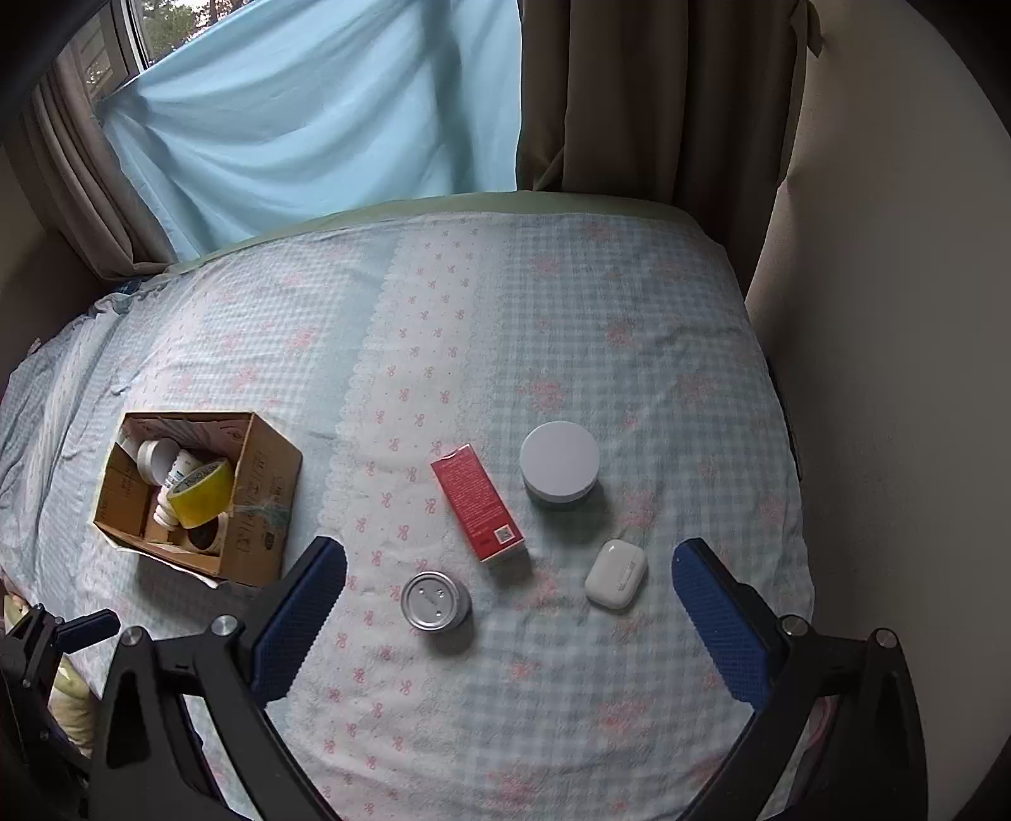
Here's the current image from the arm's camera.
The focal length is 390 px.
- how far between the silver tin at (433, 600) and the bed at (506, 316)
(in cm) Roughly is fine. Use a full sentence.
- Measured in 3D, the distance from the silver tin at (433, 600) to the bed at (506, 316) is 33 cm.
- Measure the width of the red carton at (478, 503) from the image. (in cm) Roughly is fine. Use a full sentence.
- The physical width of the red carton at (478, 503) comes out to 4 cm.
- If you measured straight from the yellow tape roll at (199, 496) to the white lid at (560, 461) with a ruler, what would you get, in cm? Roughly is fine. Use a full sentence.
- The Euclidean distance from the yellow tape roll at (199, 496) to the white lid at (560, 461) measures 38 cm.
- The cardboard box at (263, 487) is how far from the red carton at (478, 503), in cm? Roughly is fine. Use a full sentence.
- The red carton at (478, 503) and the cardboard box at (263, 487) sit about 22 cm from each other.
